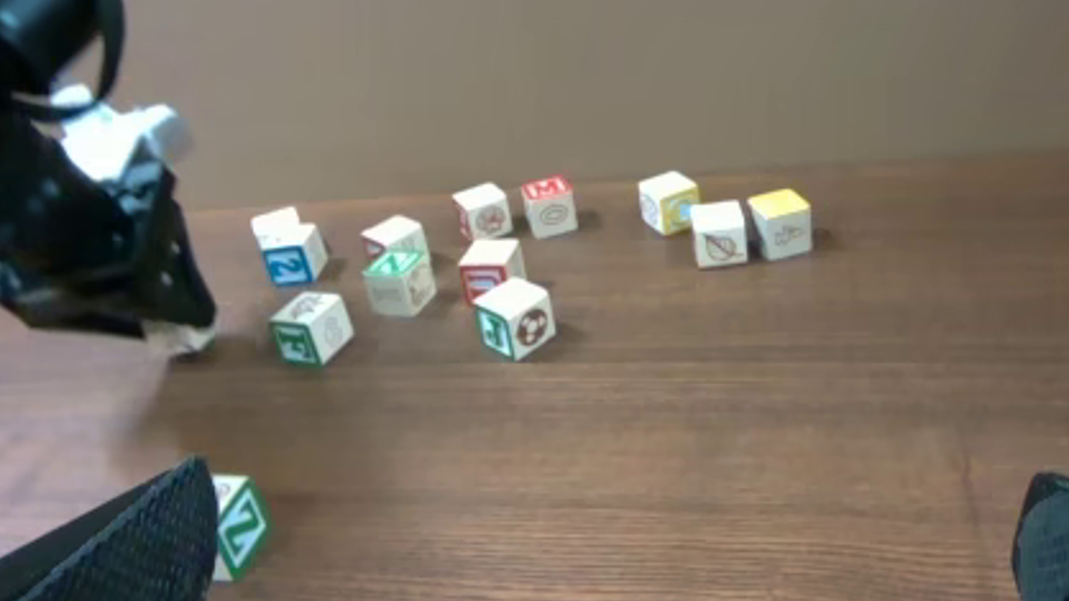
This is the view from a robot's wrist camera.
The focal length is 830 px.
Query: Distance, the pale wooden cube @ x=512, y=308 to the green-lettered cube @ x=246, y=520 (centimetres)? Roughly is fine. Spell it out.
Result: Sixteen centimetres.
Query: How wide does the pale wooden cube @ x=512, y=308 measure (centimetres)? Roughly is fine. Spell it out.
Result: Four centimetres.
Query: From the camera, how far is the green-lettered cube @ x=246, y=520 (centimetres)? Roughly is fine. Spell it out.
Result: Thirty-four centimetres.
